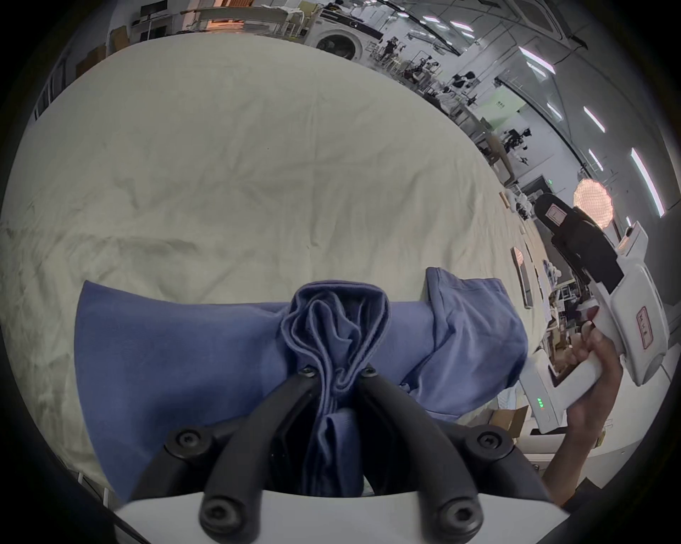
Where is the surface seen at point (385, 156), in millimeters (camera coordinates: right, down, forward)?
(61, -161, 244)

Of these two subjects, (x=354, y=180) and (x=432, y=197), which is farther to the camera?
(x=432, y=197)

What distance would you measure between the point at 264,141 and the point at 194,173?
75 mm

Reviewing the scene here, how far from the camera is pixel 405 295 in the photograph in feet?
0.588

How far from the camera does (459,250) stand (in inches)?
9.96

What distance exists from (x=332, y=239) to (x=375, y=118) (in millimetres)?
284

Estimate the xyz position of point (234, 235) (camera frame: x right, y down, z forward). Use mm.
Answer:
(-72, -25, 122)

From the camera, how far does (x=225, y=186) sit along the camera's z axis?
0.128 m

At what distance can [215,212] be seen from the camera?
11.9 cm

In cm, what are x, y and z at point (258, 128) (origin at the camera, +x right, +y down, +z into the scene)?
(-8.5, -14.8, 16.0)

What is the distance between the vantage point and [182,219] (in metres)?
0.106

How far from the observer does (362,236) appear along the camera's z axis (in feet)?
0.572

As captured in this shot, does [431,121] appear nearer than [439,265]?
No

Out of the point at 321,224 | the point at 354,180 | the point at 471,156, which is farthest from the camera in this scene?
the point at 471,156

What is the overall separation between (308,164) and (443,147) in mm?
424

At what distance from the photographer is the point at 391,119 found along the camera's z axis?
12.35 inches

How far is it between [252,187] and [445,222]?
25.0 cm

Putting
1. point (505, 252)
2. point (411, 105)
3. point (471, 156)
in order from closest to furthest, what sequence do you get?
point (505, 252) < point (411, 105) < point (471, 156)

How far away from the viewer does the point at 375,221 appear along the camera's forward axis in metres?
0.189

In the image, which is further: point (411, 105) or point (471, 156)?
point (471, 156)

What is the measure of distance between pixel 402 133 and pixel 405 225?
23.4 cm

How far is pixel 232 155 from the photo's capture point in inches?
5.43

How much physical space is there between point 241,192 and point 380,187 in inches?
5.82
